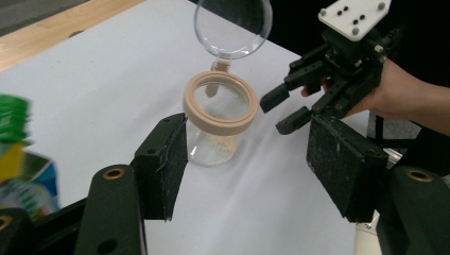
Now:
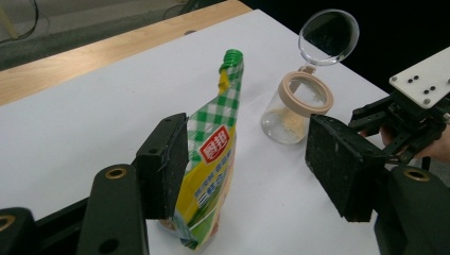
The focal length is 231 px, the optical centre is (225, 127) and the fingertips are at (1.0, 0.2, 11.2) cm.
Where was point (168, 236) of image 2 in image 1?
out of view
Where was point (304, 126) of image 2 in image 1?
[235, 136]
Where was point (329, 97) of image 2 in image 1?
[253, 98]
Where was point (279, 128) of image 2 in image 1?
[204, 144]
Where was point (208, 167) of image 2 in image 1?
out of view
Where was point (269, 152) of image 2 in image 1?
[194, 181]
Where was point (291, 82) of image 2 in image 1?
[205, 86]
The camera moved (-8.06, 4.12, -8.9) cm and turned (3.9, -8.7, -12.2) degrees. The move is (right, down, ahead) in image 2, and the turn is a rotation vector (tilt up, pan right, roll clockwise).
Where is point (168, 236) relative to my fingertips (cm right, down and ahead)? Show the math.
Same point in image 1: out of view, so can't triangulate
Depth by eye: about 26.2 cm
Right of the camera = (x - centre x) * depth / focal length = (168 - 225) * 26.2 / 231 = -6.5 cm
Down from the camera = (y - centre y) * depth / focal length = (236 - 127) * 26.2 / 231 = 12.4 cm
Offset = (right, down, depth) - fingertips = (-6.5, 12.4, 26.2) - (1.0, 0.2, 11.2) = (-7.5, 12.2, 15.0) cm
Between the fingers? no
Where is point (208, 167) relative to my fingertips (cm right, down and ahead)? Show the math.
Same point in image 1: out of view, so can't triangulate
Depth by eye: about 15.3 cm
Right of the camera = (x - centre x) * depth / focal length = (208 - 225) * 15.3 / 231 = -1.1 cm
Down from the camera = (y - centre y) * depth / focal length = (167 - 127) * 15.3 / 231 = 2.6 cm
Offset = (right, down, depth) - fingertips = (-1.1, 2.6, 15.3) - (1.0, 0.2, 11.2) = (-2.1, 2.4, 4.1) cm
Between the fingers? no
